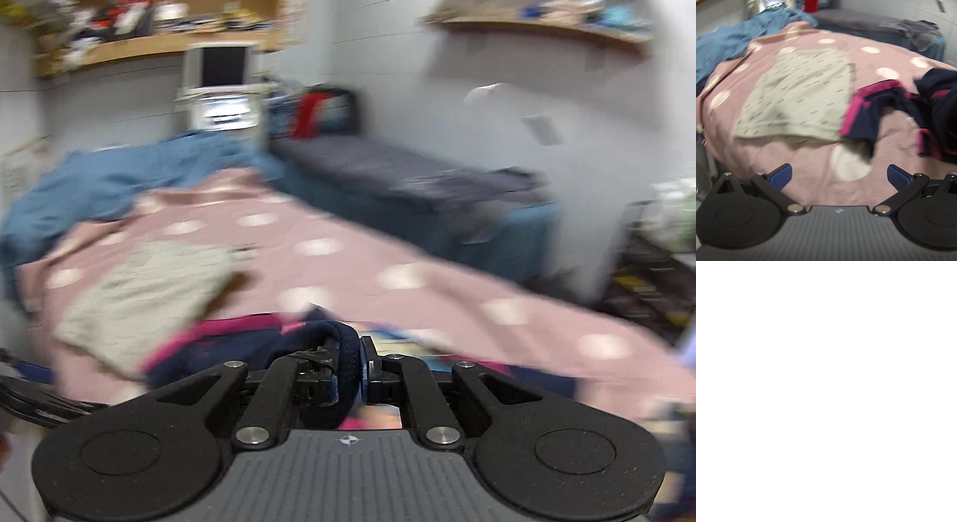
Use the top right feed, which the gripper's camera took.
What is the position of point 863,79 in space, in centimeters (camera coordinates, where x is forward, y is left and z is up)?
(36.2, -9.4, 13.2)

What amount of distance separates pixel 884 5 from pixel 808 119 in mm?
1823

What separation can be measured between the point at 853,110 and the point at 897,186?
0.157m

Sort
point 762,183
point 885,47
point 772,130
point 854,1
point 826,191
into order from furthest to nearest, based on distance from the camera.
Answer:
point 854,1
point 885,47
point 772,130
point 826,191
point 762,183

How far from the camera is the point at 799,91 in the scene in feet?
0.801

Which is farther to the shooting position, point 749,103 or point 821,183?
point 749,103

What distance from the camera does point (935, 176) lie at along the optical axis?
0.178 m

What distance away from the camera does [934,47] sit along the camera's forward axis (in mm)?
687

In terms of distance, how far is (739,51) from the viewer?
43.4 cm

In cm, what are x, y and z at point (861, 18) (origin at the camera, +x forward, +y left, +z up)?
(97.8, -27.9, 96.7)

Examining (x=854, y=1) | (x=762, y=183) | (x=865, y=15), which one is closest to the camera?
(x=762, y=183)

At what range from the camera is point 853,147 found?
8.97 inches

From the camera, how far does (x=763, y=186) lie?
7.6 centimetres

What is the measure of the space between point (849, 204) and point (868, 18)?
1376mm

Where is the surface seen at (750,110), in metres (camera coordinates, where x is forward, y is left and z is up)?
(0.244, 0.138, 0.036)

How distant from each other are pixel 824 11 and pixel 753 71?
5.154 ft

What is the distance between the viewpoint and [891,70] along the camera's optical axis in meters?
0.392

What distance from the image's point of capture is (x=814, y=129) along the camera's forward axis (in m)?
0.227

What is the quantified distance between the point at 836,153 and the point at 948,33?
5.229 feet

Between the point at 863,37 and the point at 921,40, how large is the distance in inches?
17.47

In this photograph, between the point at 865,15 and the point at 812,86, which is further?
the point at 865,15

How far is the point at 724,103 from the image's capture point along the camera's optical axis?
1.018 feet

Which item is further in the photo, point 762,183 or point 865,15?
point 865,15
